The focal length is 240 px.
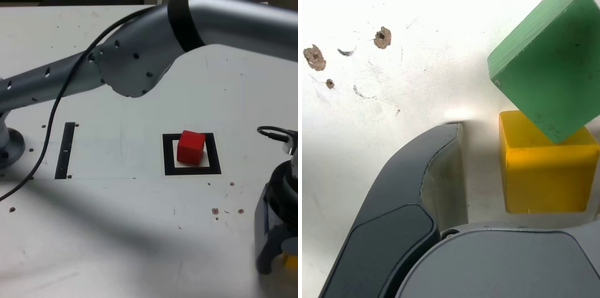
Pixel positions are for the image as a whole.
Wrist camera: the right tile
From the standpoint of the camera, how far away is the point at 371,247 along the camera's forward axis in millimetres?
65

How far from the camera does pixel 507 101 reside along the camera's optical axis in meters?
0.13

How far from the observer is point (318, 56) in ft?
0.42

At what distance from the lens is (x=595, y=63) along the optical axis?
8.1 cm

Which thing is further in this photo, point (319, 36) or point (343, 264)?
point (319, 36)

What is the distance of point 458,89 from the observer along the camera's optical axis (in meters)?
0.13

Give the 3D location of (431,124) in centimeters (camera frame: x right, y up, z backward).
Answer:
(-1.1, 1.5, -14.4)

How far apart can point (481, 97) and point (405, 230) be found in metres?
0.09

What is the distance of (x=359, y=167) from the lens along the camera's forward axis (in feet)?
0.55

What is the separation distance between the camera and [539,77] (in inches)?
3.39

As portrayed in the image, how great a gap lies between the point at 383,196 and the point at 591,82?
8.3 cm

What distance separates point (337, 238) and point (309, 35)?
163 millimetres

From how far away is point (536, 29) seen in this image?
0.276 ft

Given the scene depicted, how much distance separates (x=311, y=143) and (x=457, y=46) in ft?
0.37

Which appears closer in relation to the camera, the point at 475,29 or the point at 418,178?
the point at 418,178

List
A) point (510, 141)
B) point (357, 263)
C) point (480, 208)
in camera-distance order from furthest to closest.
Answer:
point (480, 208) > point (510, 141) > point (357, 263)

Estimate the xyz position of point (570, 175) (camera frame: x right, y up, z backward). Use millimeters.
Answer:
(52, -12, -104)
